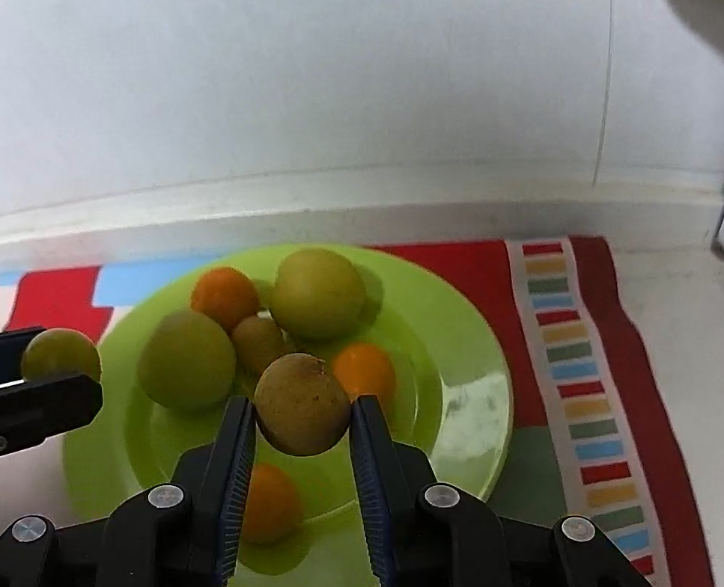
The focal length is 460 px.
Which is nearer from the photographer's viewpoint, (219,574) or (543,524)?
(219,574)

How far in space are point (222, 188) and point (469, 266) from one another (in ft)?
0.555

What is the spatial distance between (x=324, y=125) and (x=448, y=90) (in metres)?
0.079

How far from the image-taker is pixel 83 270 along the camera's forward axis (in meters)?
0.307

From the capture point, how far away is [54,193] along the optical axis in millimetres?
292

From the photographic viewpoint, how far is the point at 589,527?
7.1cm

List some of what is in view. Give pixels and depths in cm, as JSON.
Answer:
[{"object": "brown-yellow fruit", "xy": [299, 401], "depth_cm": 11.1}, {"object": "lime green plate", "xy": [474, 367], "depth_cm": 21.5}]

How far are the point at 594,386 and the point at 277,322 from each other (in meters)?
0.173

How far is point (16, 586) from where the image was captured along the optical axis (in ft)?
0.146

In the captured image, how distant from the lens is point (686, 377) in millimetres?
217

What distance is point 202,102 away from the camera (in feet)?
0.839

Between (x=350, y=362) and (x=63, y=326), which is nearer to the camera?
(x=350, y=362)

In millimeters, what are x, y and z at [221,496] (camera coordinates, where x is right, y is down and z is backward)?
(-26, 39, -78)

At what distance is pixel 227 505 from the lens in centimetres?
7.8

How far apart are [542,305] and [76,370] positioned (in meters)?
0.243

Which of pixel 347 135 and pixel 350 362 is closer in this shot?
pixel 350 362

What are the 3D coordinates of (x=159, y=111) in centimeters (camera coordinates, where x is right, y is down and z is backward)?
(-12.7, -11.8, -25.7)

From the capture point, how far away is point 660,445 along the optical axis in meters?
0.187
